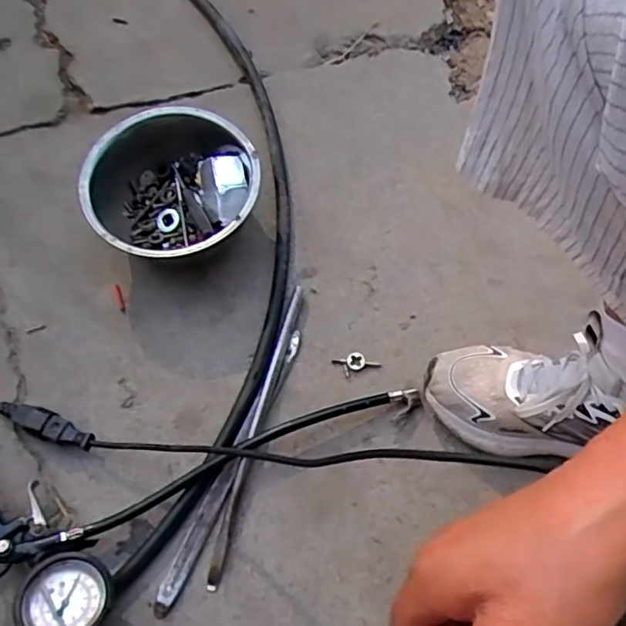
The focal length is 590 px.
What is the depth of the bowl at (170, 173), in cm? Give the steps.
Opposite edges: (77, 182), (260, 182)
Physical size ≈ 19.9 cm
Apparent size = 260 − 77 = 183 px
Distance = focal length × physical size ÷ apparent size = 590 × 19.9 ÷ 183 = 64.2 cm
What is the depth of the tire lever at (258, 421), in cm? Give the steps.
Opposite edges: (302, 298), (207, 589)
Physical size ≈ 30.2 cm
Apparent size = √((302 − 207)² + (589 − 298)²) = 306 px
Distance = focal length × physical size ÷ apparent size = 590 × 30.2 ÷ 306 = 58.2 cm
